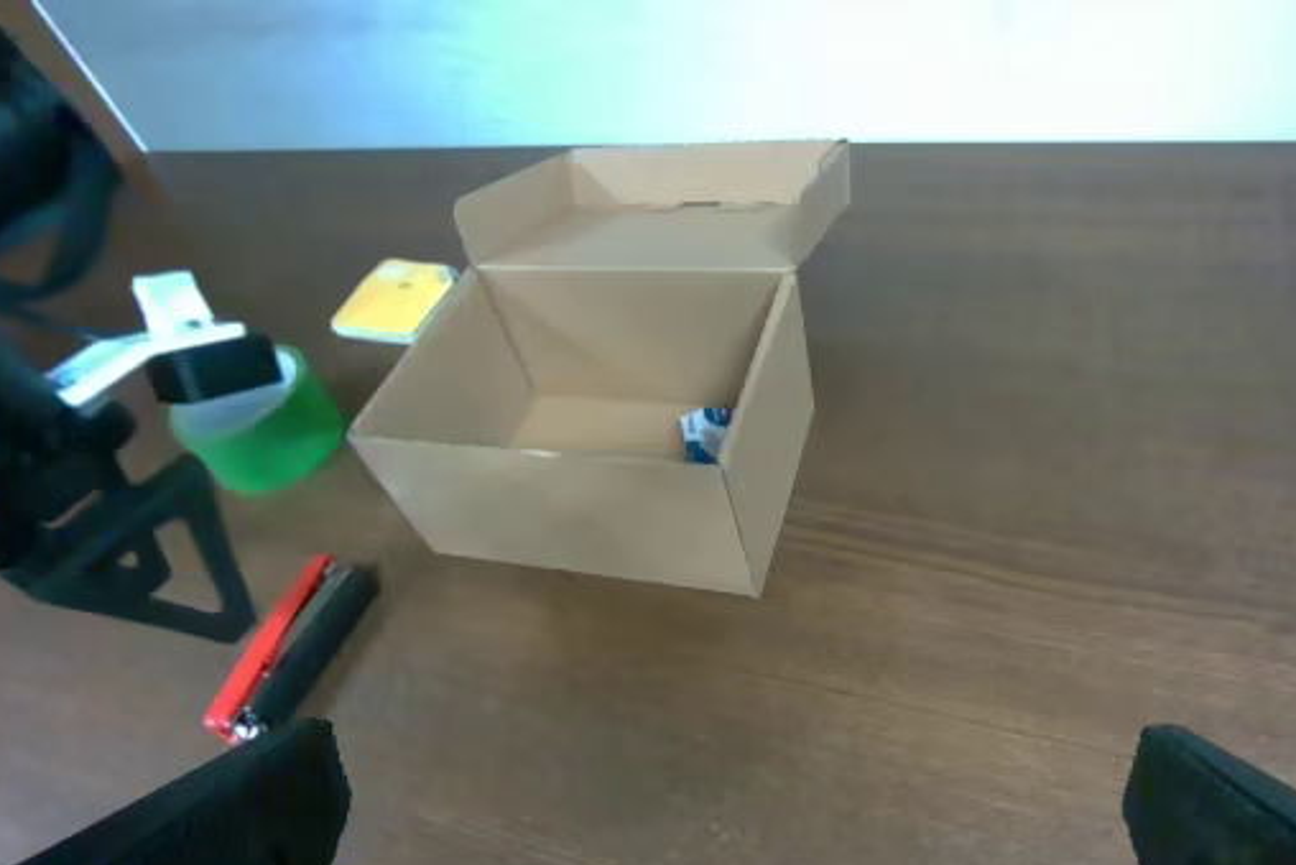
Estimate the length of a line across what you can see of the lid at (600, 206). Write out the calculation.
True size ≈ 22.8 cm
Edge pixels: (455, 206), (845, 206)
Size in the image = 845 − 455 = 390 px
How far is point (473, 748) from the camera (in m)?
0.385
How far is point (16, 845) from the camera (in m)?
0.392
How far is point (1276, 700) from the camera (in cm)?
33.5
